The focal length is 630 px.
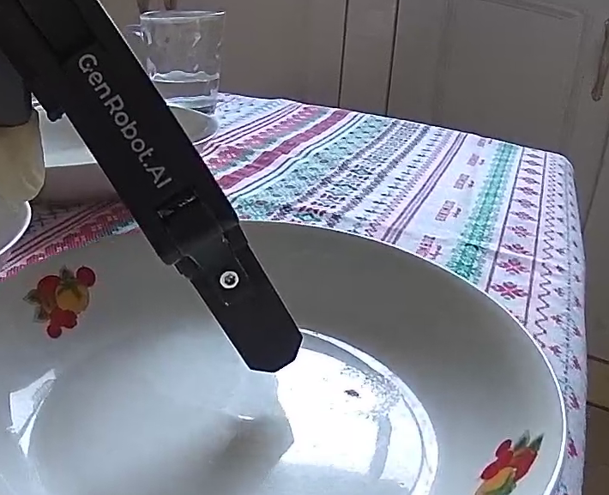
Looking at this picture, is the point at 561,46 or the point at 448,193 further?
the point at 561,46

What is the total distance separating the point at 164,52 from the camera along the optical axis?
1.858 feet

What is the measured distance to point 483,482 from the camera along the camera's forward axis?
0.144 metres

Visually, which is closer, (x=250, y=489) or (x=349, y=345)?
(x=250, y=489)

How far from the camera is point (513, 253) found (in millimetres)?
357

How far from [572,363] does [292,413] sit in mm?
144

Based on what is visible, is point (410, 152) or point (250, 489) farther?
point (410, 152)

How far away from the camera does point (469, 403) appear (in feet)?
0.574

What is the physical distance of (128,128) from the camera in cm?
14.7

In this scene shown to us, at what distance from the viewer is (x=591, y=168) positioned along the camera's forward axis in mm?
1026

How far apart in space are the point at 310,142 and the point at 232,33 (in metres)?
0.733

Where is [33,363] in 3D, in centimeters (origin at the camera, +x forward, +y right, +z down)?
(17.5, -8.0, 3.2)

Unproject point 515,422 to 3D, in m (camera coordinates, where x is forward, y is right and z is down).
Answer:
(0.156, 0.056, 0.043)

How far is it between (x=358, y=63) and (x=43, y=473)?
3.485ft

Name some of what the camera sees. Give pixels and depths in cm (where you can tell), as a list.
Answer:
- striped cloth (437, 204): 41.8 cm
- back plate (69, 184): 35.1 cm
- big plate (240, 427): 17.4 cm
- glass mug (184, 58)

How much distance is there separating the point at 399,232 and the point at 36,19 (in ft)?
0.855

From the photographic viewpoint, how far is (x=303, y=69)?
3.802 feet

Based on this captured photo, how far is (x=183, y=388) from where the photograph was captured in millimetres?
186
